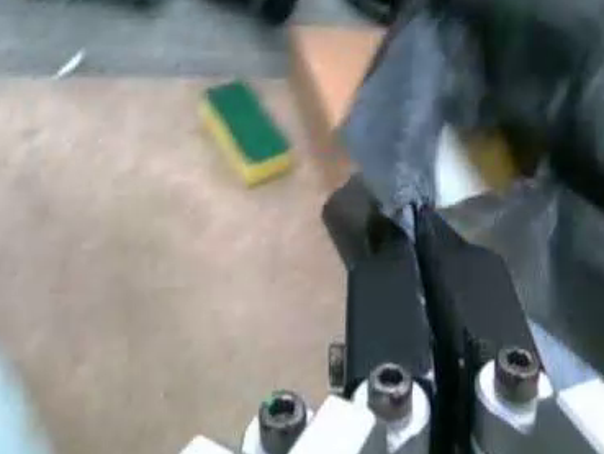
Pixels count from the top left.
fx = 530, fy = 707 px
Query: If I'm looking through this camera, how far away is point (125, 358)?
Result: about 49.6 cm
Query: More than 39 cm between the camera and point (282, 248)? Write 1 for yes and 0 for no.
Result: 1
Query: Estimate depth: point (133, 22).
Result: about 73.4 cm
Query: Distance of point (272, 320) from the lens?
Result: about 55.5 cm
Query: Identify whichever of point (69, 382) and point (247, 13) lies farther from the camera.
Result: point (247, 13)
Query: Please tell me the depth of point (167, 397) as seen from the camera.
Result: about 48.6 cm
